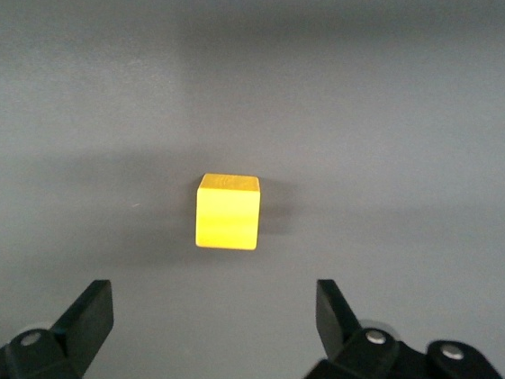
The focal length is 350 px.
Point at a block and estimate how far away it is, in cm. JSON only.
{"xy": [229, 198], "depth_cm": 27.2}
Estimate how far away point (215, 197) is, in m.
0.27
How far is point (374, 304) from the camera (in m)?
0.34
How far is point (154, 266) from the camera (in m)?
0.34
